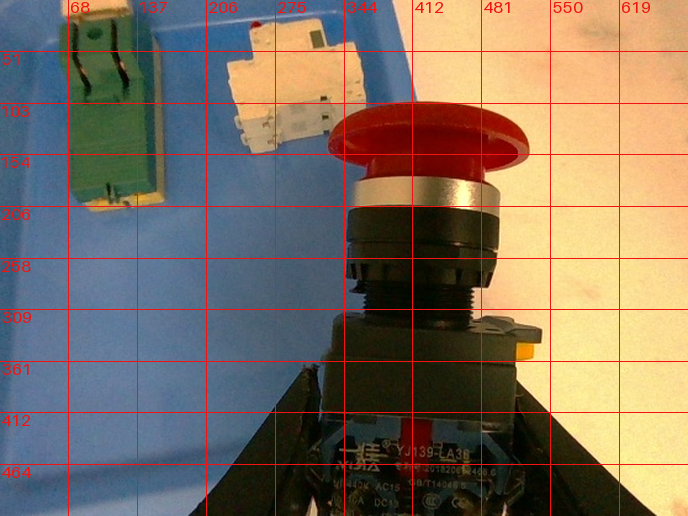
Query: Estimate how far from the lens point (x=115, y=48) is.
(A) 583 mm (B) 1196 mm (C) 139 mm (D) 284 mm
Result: (D)
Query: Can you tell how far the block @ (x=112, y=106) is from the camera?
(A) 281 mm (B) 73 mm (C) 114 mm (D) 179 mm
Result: (A)
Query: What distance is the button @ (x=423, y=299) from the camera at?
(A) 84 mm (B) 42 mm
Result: (A)
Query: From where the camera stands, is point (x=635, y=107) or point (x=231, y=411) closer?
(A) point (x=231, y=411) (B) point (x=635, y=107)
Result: (A)
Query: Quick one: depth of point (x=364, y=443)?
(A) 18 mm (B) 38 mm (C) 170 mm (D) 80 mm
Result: (D)
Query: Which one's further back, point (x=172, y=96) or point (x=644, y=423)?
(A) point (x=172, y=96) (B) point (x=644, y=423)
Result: (A)
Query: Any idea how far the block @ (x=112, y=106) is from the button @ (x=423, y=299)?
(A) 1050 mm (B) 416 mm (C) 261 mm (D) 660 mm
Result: (C)
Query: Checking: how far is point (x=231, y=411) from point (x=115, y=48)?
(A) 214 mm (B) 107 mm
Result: (A)
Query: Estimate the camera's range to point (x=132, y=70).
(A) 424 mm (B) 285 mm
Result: (B)
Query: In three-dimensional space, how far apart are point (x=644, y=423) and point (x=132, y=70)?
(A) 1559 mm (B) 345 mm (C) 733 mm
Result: (B)
